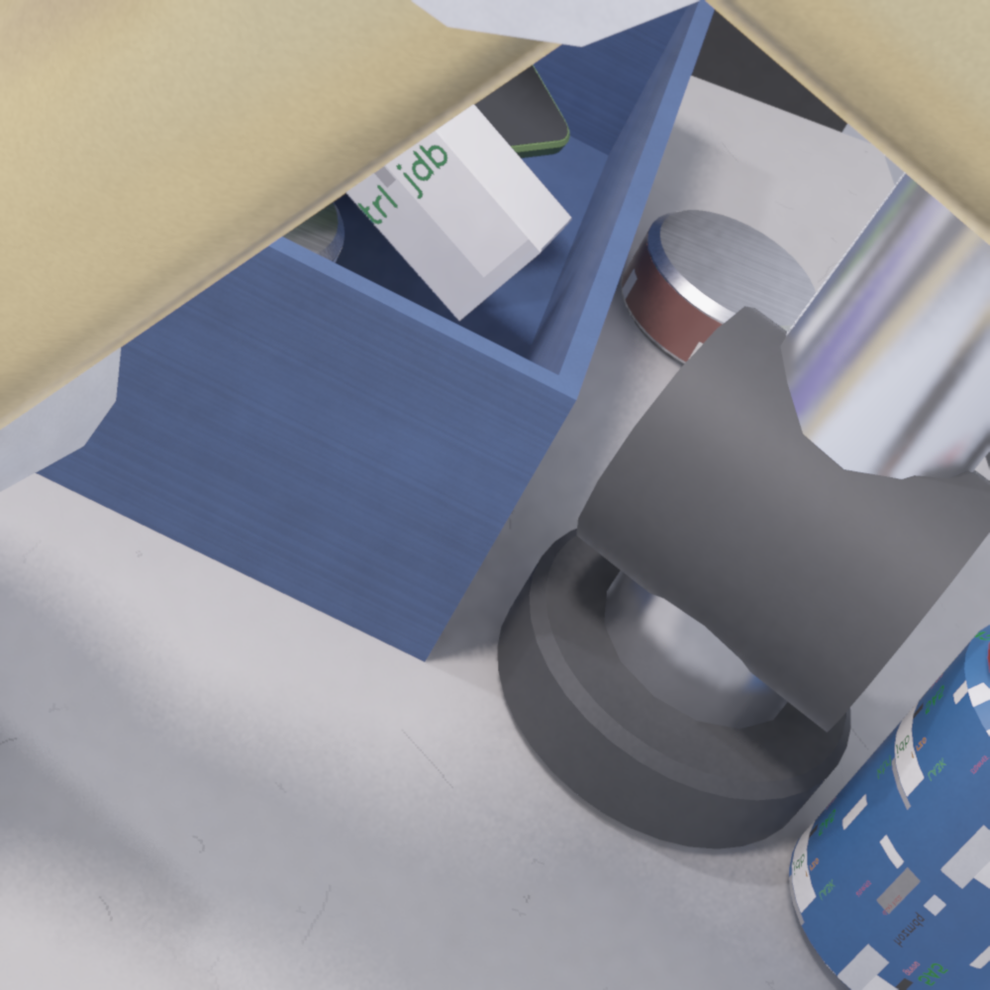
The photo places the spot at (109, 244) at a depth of 29.8 cm.
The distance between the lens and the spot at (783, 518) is 51.3 cm.
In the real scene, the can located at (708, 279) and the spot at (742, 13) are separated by 51.8 cm, point to point.
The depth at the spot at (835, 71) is 25.4 cm.
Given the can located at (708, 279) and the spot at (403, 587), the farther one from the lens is the can located at (708, 279).
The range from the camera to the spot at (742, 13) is 25.2 cm.
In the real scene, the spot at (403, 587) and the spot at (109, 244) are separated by 28.5 cm, point to point.
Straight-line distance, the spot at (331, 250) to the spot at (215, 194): 38.6 cm.
